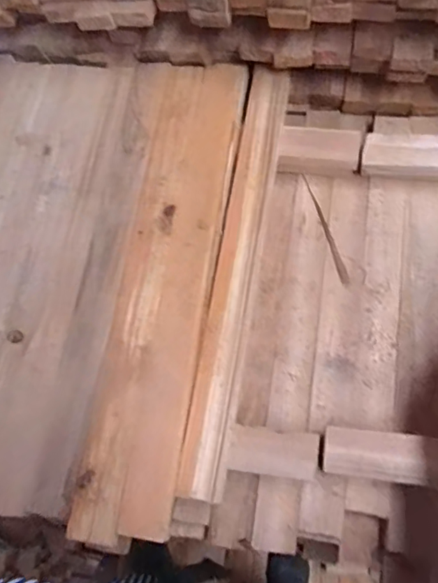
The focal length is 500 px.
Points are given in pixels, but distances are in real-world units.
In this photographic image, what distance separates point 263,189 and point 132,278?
173 mm

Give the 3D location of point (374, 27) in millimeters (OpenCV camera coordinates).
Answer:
(172, -292, 546)

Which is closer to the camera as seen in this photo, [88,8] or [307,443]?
[307,443]

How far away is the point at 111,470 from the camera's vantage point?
0.441 meters

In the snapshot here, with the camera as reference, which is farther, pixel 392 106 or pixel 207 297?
pixel 392 106

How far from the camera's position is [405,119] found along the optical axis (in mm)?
610

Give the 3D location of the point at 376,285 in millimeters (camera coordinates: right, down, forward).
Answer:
(173, -7, 542)

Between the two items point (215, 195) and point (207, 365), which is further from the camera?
point (215, 195)

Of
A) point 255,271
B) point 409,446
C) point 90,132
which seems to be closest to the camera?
point 409,446

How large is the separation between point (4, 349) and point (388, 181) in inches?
18.06

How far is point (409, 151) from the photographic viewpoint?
554 millimetres

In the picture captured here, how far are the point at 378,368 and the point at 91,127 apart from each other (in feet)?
1.363

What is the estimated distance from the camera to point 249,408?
51.4cm

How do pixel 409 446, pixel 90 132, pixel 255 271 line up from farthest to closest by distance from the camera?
pixel 90 132 > pixel 255 271 > pixel 409 446

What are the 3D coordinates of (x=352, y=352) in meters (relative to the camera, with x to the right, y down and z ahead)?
(0.140, 0.064, 0.521)

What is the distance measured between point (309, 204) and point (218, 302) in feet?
0.607

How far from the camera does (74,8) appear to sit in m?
0.549

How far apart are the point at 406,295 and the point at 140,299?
0.927 feet

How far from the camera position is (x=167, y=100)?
0.576 meters

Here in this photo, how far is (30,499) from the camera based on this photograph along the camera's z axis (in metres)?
0.442

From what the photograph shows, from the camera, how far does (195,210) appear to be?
1.715 ft

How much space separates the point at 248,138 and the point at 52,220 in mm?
233

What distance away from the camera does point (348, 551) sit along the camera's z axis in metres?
1.196
